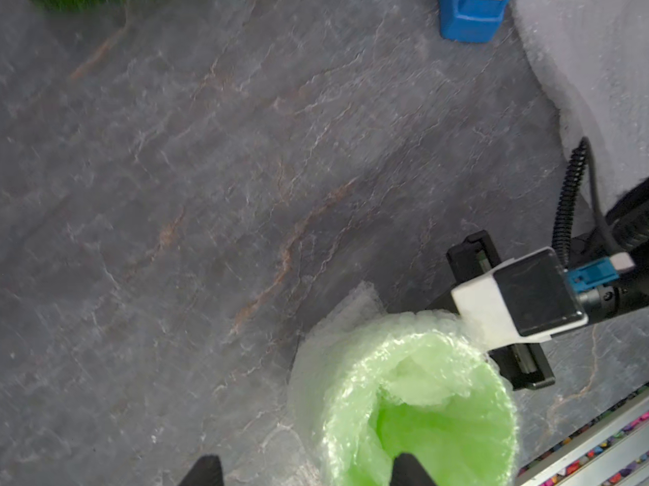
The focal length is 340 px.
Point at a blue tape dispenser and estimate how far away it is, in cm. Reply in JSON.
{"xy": [472, 7], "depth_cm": 31.1}
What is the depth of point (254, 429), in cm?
31.0
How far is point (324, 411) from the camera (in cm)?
13.9
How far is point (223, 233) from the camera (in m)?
0.320
